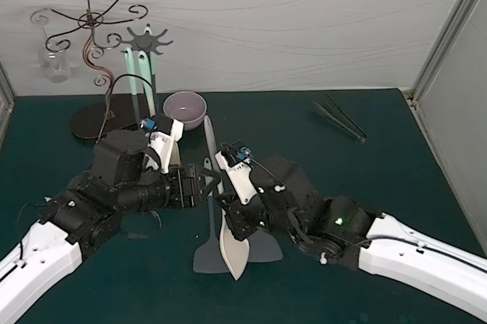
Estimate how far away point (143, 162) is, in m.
0.598
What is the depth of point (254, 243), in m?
0.926
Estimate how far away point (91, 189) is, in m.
0.584
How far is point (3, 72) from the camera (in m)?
1.184
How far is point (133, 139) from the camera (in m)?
0.586
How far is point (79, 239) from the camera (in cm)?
50.9
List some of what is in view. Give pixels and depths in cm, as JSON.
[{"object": "black tongs", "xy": [352, 128], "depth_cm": 115.9}, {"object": "clear wine glass", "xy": [51, 62], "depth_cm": 100.7}]
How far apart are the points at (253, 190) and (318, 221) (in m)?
0.096
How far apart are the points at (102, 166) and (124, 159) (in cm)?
3.3
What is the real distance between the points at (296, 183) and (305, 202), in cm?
3.3
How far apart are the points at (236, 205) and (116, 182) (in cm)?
20.7
